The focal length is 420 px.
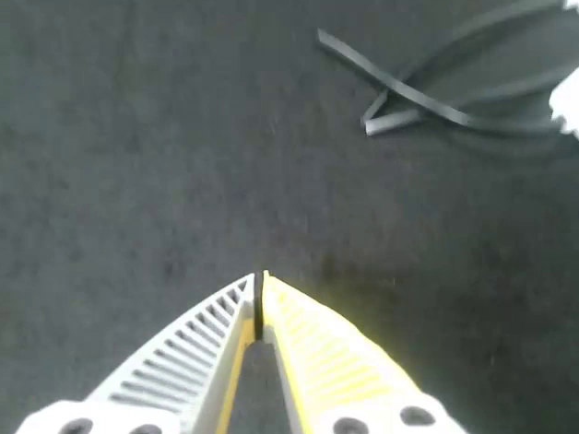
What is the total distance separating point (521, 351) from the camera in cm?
16.1

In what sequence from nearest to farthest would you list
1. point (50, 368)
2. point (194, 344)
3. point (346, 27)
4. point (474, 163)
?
point (194, 344), point (50, 368), point (474, 163), point (346, 27)

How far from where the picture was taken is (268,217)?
182 mm

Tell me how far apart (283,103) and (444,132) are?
7.6 cm

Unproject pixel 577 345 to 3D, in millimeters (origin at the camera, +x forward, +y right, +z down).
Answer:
(161, 109, 49)

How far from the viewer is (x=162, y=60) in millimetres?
214

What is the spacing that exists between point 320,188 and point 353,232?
2.5cm

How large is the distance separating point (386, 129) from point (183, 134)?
0.313ft

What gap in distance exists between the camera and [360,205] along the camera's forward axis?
0.18m

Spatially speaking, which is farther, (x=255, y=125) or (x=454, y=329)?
(x=255, y=125)

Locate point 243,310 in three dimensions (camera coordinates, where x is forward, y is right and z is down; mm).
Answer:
(108, -12, 24)

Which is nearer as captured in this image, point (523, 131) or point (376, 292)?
point (376, 292)

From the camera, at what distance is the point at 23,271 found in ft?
0.58

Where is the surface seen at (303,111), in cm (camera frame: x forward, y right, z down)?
(20.1, 0.7, -5.0)

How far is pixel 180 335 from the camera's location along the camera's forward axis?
0.316ft

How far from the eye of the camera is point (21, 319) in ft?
0.56

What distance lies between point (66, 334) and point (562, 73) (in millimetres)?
252

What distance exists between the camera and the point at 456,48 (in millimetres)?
211

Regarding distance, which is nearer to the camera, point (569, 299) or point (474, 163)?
point (569, 299)

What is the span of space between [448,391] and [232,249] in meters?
0.10

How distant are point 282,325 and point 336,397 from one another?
26 mm

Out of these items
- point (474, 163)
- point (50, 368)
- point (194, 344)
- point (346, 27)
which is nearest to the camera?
point (194, 344)

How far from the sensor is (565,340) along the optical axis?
6.38 inches
